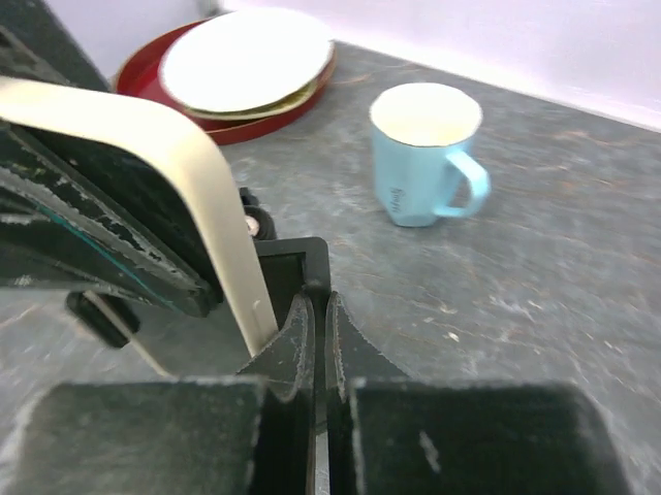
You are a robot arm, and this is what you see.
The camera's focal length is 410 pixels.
**Question:** Give me the range from the camera to the surface at (552, 222). (in mm)
**Answer:** Approximately 383 mm.

**Question:** Identify whichever of the surface at (263, 200) and the surface at (117, 21) lies farther from the camera.
**Answer:** The surface at (117, 21).

**Question:** Give me the range from the camera to the surface at (142, 70). (in mm)
**Answer:** Approximately 590 mm.

